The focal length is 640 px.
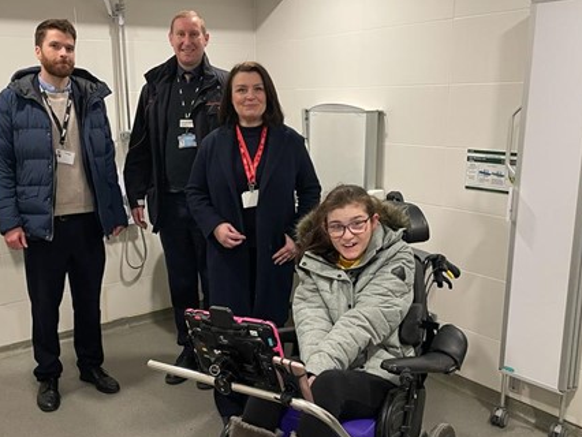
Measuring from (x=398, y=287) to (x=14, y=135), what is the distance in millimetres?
1768

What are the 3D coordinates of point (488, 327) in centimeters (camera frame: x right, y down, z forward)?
(92, 51, 303)

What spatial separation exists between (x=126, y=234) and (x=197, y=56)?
1351 millimetres

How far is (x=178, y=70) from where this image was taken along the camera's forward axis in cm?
307

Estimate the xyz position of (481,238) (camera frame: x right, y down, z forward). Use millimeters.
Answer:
(874, 93, 3000)

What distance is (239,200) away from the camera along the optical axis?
2.57m

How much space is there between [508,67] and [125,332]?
259cm

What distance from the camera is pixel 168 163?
121 inches

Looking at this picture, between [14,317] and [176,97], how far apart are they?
160 centimetres

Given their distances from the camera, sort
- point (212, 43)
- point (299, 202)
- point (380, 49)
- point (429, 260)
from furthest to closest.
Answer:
1. point (212, 43)
2. point (380, 49)
3. point (299, 202)
4. point (429, 260)

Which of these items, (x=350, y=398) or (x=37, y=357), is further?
(x=37, y=357)

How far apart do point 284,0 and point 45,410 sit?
2.70 m

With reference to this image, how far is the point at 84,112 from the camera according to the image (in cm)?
284

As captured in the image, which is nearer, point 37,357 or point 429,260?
point 429,260

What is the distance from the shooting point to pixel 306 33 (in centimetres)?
381

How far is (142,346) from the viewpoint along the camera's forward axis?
11.9 ft

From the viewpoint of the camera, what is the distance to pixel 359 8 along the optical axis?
3452mm

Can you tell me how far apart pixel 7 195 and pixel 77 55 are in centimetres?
115

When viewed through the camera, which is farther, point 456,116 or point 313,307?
point 456,116

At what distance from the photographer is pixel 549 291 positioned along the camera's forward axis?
2.61m

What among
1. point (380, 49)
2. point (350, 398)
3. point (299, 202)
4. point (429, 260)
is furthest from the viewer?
point (380, 49)

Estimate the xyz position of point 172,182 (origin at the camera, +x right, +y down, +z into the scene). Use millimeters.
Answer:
(-577, -177, 3080)

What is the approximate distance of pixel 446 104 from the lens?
307 centimetres
